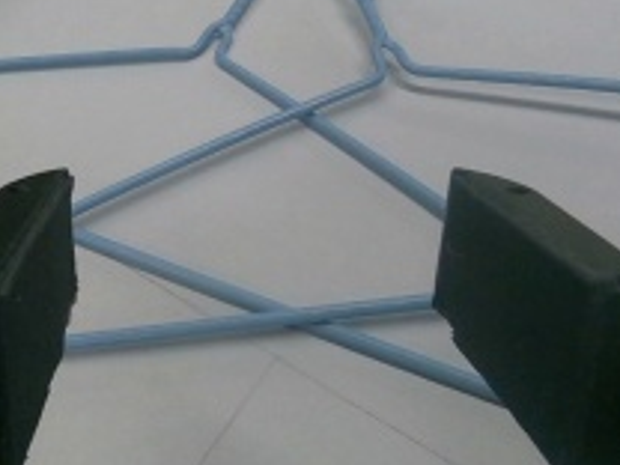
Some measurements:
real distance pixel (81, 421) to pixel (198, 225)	7cm
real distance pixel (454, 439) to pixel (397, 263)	5cm
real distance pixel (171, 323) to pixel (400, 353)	7cm
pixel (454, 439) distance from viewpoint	18cm
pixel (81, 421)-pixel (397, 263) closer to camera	Pixel (81, 421)
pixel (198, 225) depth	22cm
